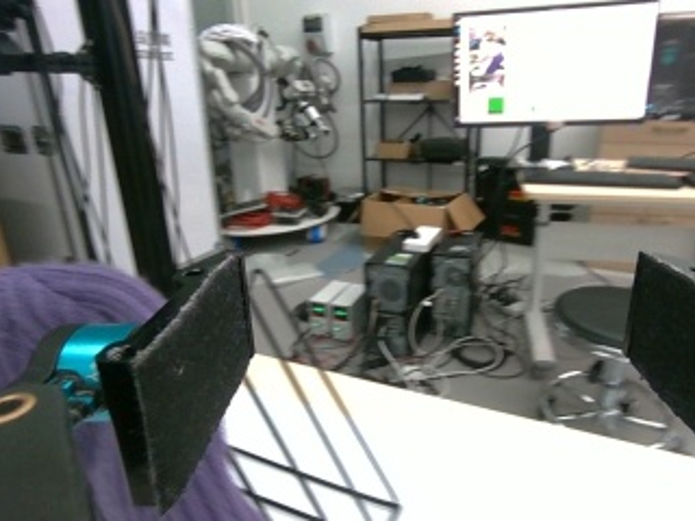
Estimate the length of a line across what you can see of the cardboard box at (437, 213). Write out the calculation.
Actual span ≈ 71.2 cm
Opposite edges: (363, 213), (481, 213)
Span in pixels = 481 - 363 = 118 px
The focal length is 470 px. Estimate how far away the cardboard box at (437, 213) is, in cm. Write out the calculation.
Distance from the camera = focal length * actual span / span in pixels = 470 * 71.2 / 118 = 283.6 cm
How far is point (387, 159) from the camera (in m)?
3.157
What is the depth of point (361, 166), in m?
3.434
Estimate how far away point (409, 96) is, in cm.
302.6
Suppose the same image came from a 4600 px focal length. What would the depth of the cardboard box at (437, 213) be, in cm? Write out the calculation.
Distance from the camera = focal length * actual span / span in pixels = 4600 * 71.2 / 118 = 2775.6 cm
